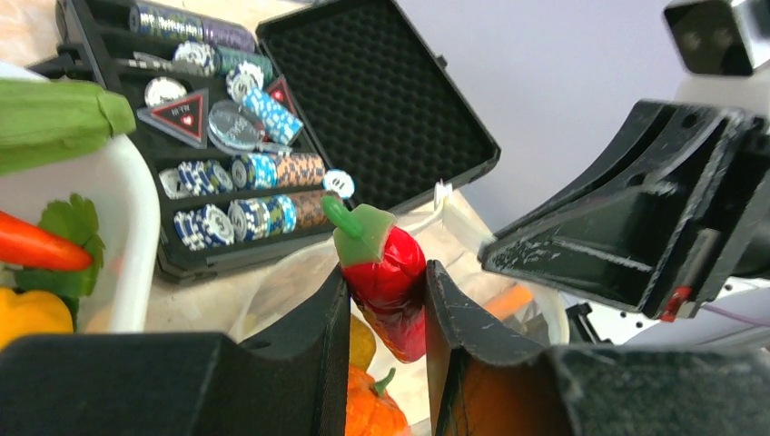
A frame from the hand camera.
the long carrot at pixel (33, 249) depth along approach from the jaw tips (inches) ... 2
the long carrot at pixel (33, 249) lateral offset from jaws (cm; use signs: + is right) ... -21
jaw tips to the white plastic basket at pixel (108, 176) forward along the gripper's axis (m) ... 0.08
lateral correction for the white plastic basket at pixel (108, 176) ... left
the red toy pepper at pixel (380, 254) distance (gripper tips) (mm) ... 33
